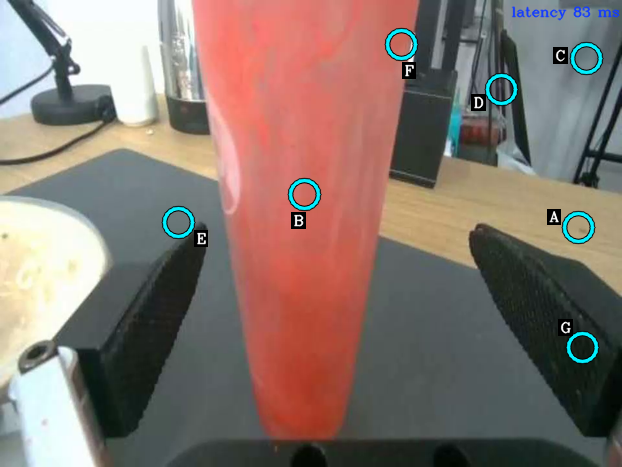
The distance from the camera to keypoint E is 0.33 m.
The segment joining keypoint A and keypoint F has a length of 0.39 m.
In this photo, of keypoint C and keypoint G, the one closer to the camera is keypoint G.
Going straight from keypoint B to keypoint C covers 2.96 m.
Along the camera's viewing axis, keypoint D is 2.17 m out.
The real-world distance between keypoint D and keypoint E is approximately 2.46 m.
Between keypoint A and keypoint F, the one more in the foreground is keypoint F.
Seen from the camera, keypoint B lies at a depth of 0.10 m.
